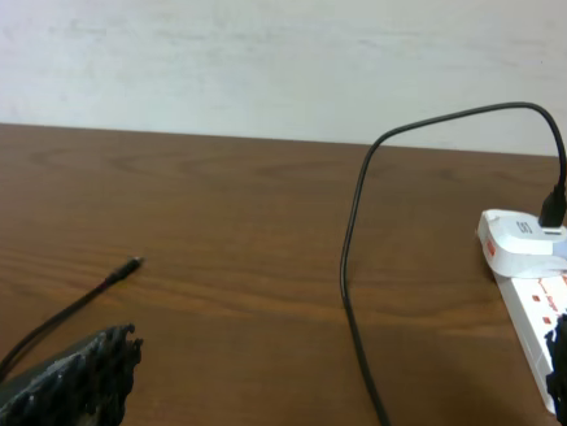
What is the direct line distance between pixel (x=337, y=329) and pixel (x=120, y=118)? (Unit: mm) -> The Euclidean distance from pixel (x=337, y=329) to pixel (x=120, y=118) measures 493 mm.
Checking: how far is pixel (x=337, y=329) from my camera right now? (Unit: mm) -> Relative to the camera, pixel (x=337, y=329) sits at a depth of 315 mm.
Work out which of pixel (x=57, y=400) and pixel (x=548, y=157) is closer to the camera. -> In this photo, of pixel (x=57, y=400) and pixel (x=548, y=157), the one closer to the camera is pixel (x=57, y=400).
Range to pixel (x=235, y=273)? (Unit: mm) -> From the viewpoint of this photo, pixel (x=235, y=273) is 375 mm away.
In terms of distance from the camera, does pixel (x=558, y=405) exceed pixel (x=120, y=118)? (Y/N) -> N
